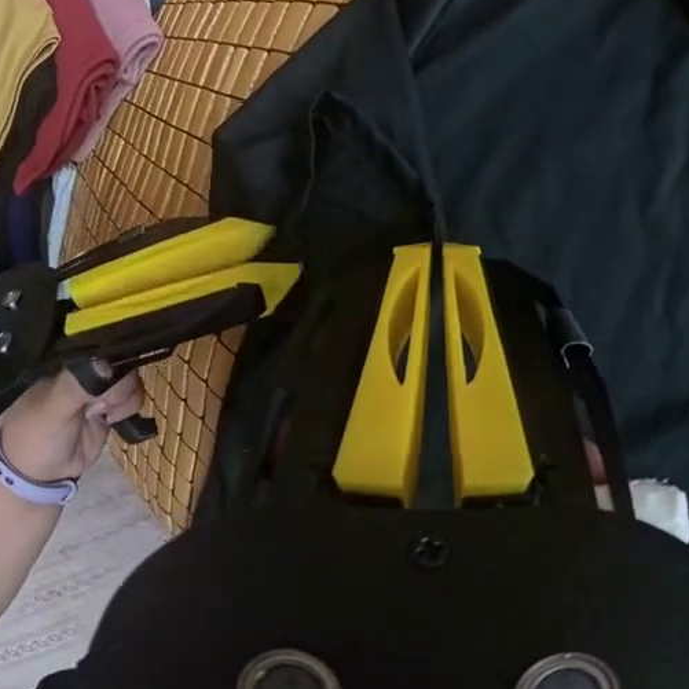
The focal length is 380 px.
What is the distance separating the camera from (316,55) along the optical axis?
0.616 feet

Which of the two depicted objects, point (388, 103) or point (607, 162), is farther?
point (388, 103)

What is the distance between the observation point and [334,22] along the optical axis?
0.581 feet

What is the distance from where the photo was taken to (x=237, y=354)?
0.274 meters

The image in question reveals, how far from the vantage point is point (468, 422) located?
2.73 inches

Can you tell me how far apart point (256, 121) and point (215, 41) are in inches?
5.30

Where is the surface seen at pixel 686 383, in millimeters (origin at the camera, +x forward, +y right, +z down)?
(128, 148, 27)

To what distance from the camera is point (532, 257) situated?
0.156m

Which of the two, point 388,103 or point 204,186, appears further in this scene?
point 204,186

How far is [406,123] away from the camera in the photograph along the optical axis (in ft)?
0.535

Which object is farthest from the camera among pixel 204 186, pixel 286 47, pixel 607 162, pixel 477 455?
pixel 204 186

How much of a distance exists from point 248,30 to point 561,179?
26.4 cm

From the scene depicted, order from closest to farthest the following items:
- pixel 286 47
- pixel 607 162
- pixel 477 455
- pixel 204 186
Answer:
pixel 477 455 → pixel 607 162 → pixel 286 47 → pixel 204 186

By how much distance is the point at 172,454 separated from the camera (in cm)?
36.1

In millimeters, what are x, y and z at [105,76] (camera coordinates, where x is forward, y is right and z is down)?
(290, -259, -239)

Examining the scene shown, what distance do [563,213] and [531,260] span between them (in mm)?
26

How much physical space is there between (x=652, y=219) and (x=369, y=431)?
150 millimetres

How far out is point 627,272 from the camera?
0.134 metres

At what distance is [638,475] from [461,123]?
0.640ft

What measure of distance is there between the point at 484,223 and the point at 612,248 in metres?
0.061

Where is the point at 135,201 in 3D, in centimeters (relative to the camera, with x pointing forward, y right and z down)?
(34.8, -21.7, -12.8)

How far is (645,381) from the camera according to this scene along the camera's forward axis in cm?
13.8

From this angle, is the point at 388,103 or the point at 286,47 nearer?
the point at 388,103
